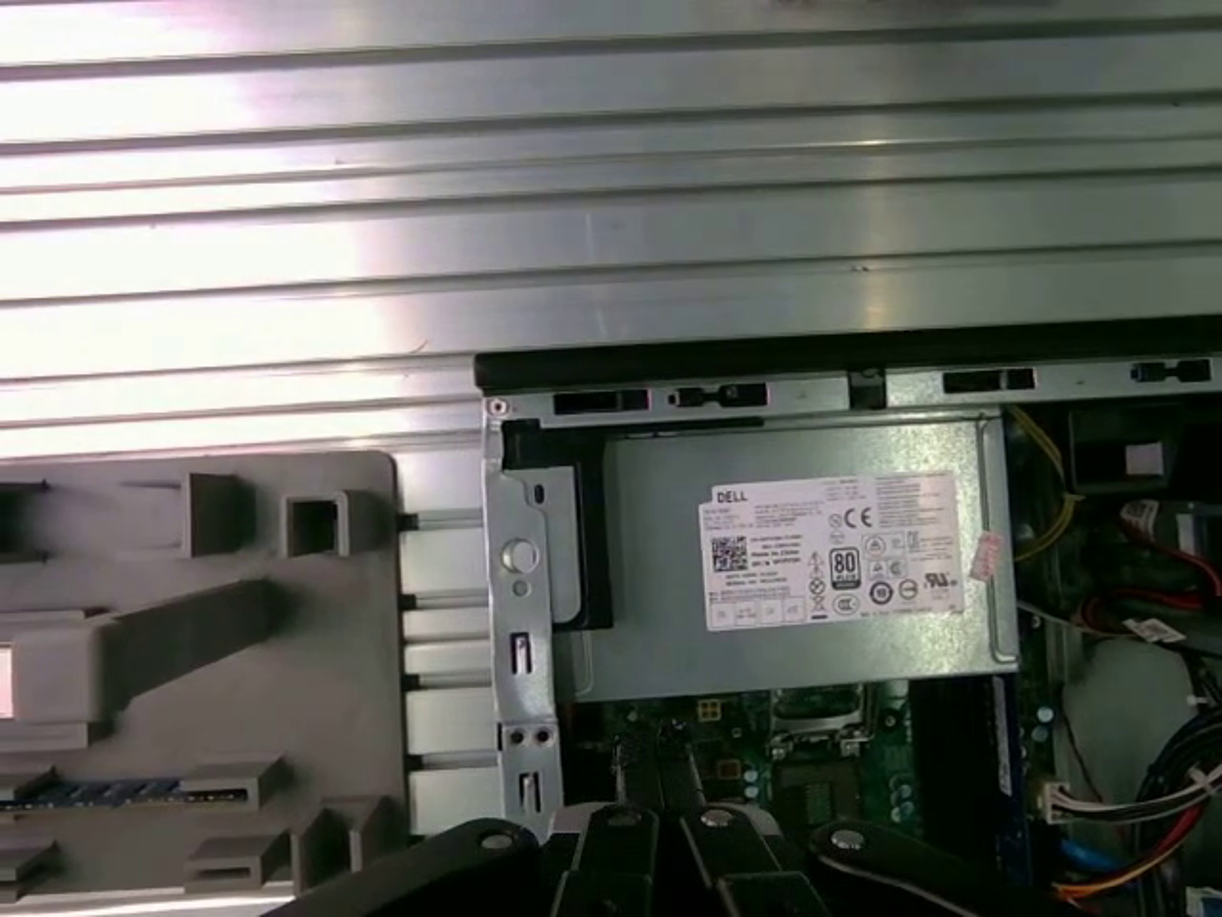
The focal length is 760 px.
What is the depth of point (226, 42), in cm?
38.4
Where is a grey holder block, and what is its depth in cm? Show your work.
Position in the image: (337, 524)
Edges: (281, 524), (380, 524)
Size in the image = 380 - 281 = 99 px
True size: about 4.6 cm
Depth = focal length * true size / size in the image = 760 * 4.6 / 99 = 35.3 cm
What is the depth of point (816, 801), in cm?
35.9
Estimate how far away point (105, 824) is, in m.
0.363
